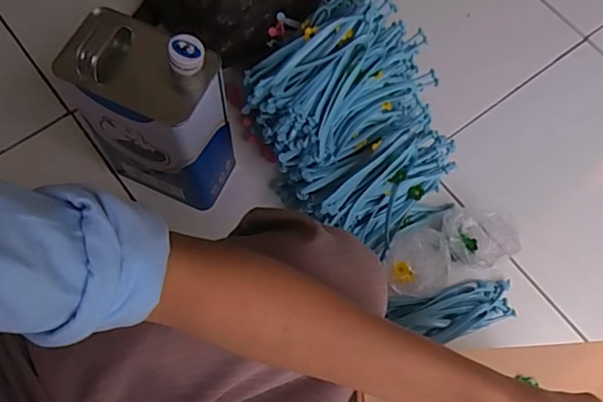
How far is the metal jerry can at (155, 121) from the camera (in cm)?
64.6
